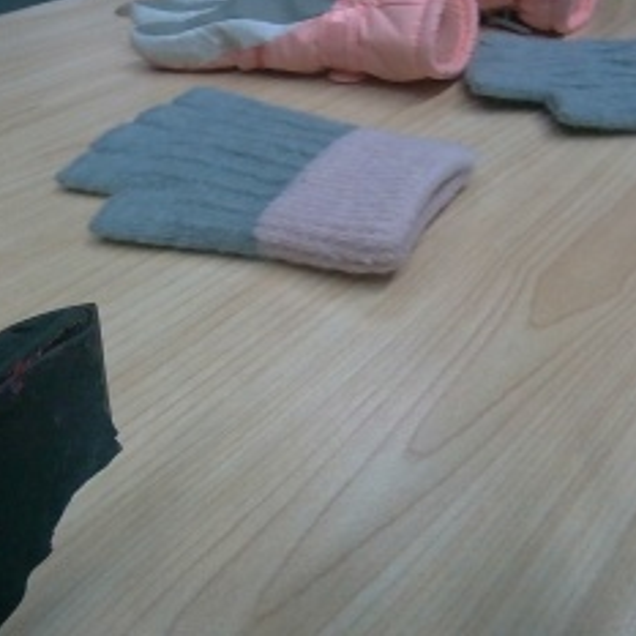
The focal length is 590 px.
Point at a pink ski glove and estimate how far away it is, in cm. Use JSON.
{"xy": [386, 28], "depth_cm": 28.2}
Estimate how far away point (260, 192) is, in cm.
21.9
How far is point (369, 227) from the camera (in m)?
0.192
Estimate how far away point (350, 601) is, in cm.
12.1
